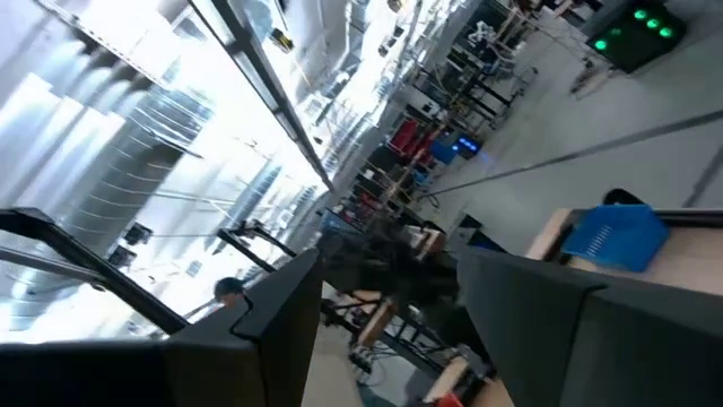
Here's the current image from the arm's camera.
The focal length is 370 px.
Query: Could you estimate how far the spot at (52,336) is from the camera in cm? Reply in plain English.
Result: The camera sees the spot at (52,336) at a depth of 289 centimeters.
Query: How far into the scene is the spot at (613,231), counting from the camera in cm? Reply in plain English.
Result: Measured from the camera, the spot at (613,231) is 66 centimeters away.
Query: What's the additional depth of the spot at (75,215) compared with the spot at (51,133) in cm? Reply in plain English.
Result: The difference in camera distance, the spot at (75,215) minus the spot at (51,133), is 57 centimeters.
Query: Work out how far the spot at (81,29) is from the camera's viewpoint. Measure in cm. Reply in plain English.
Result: From where the picture was taken, the spot at (81,29) is about 157 centimeters away.
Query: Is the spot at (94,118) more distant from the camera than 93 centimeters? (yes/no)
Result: yes
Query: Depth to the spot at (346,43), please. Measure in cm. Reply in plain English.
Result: Looking through the camera, the spot at (346,43) is about 520 centimeters away.
